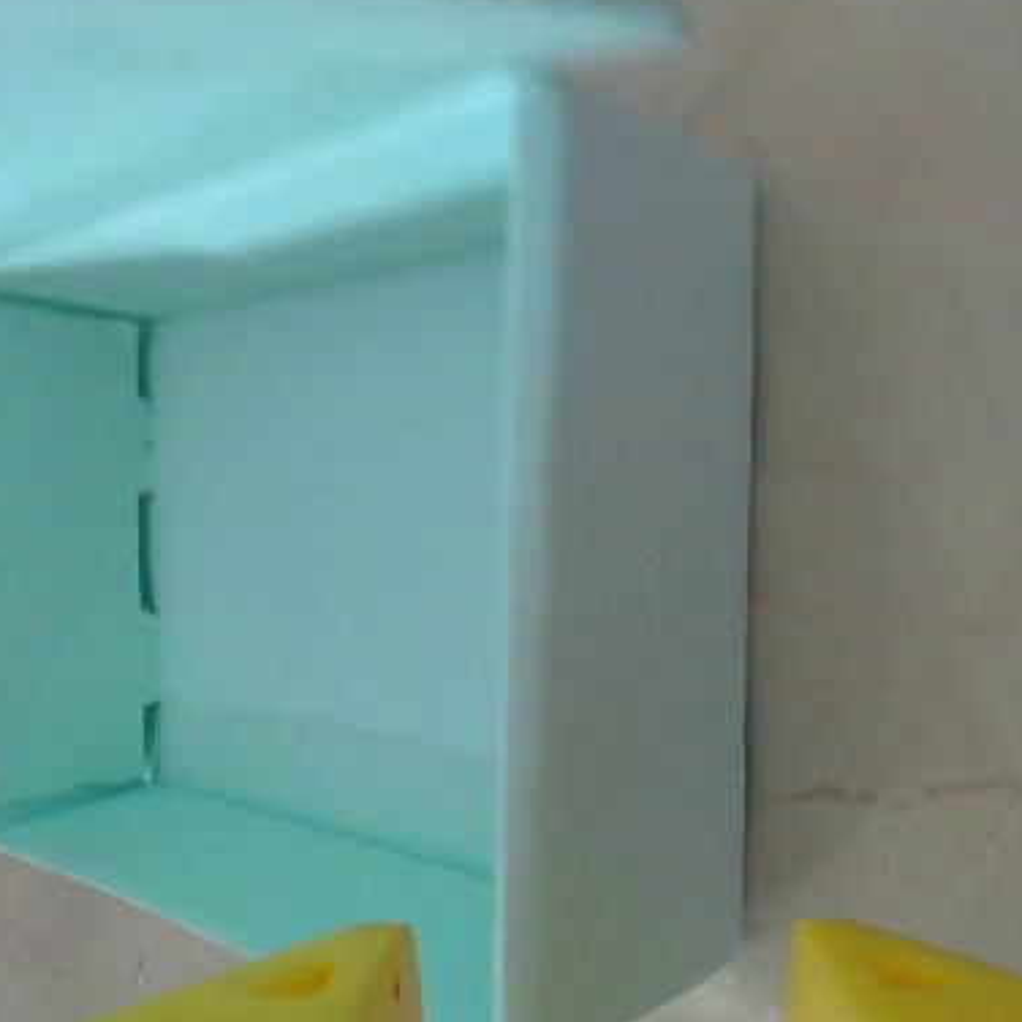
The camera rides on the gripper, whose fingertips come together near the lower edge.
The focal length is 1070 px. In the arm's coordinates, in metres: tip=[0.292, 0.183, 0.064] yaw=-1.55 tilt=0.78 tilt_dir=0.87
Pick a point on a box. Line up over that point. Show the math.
Box: pixel (343, 441)
Spot straight below the gripper: (841, 861)
Offset right in the picture: about -0.090 m
Offset up in the picture: about 0.061 m
Picture right, in the arm's axes = (cos(yaw), sin(yaw)) = (cos(-1.55), sin(-1.55)) = (0.021, -1.000)
Picture up, in the arm's axes = (-sin(yaw), cos(yaw)) = (1.000, 0.021)
Move = offset right * picture right + offset up * picture up = -0.090 * (0.021, -1.000) + 0.061 * (1.000, 0.021) = (0.059, 0.091) m
New position = tip + move = (0.292, 0.183) + (0.059, 0.091) = (0.351, 0.274) m
Distance to move = sqrt(0.059^2 + 0.091^2) = 0.108 m
Lined up before moving (within 0.02 m)? 0.108 >= 0.02, so no
